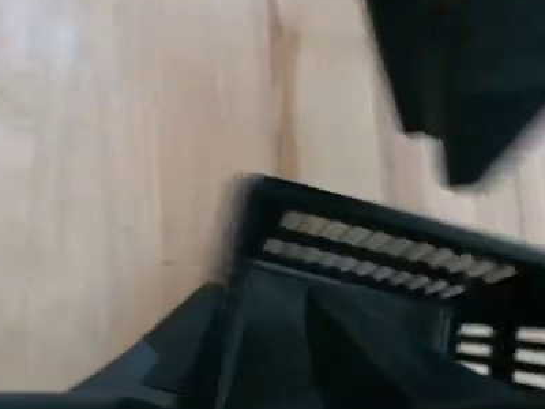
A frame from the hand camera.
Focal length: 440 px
Operator: how far sideways is the black basket seen at column 515, row 295 from the tool tip
Give it in inches. Return JSON. Use signs: + is left.
Robot: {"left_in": -3.2}
Operator: Along the gripper's pointing direction, how far is the fingertip plane from the black basket seen at column 515, row 295? Give it in inches. Return JSON.
Robot: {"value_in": 1.0}
